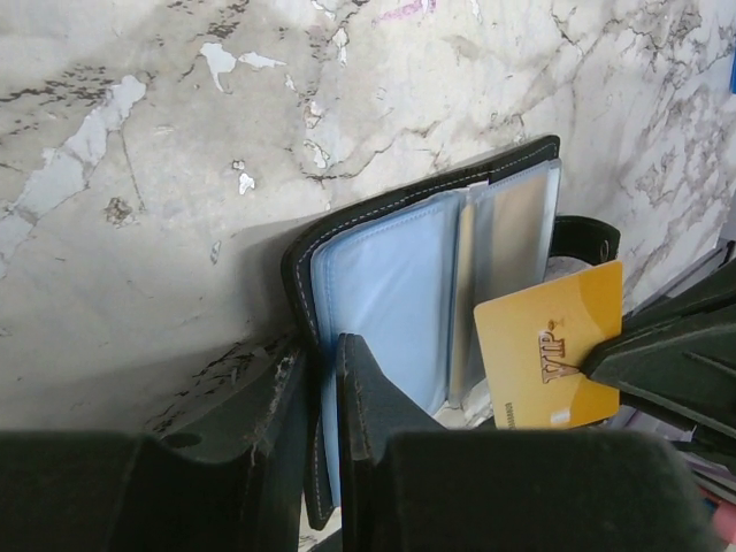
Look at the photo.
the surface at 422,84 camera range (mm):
152
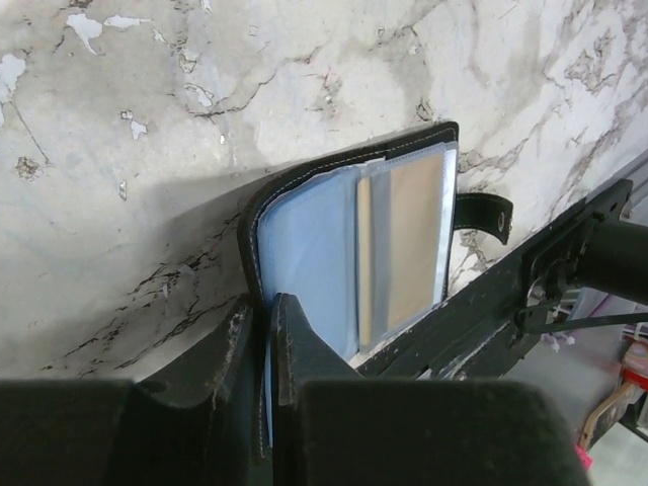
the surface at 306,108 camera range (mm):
161
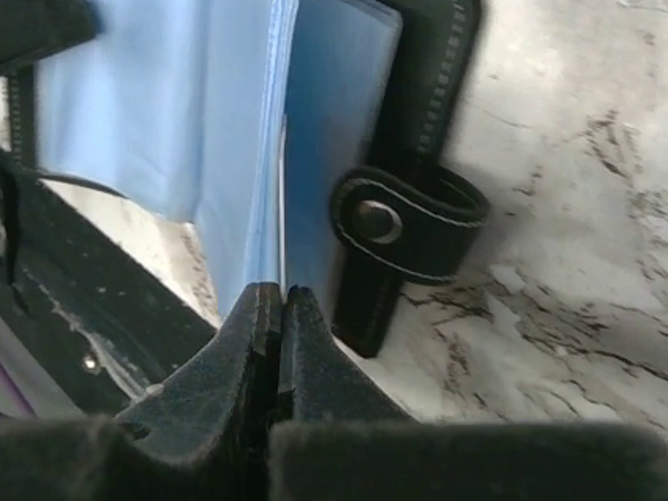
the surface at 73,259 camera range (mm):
337
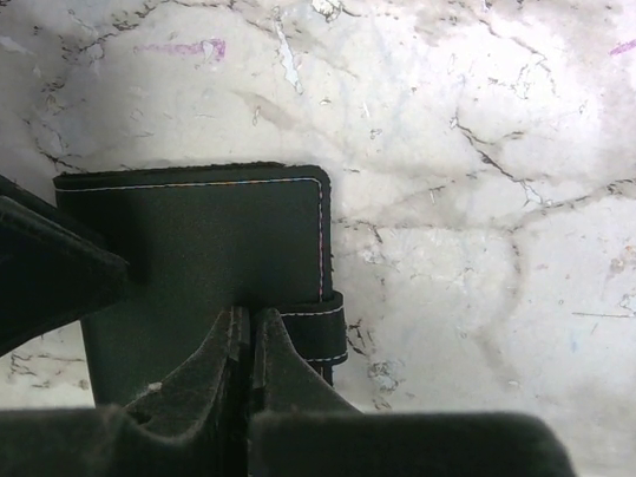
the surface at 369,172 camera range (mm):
155
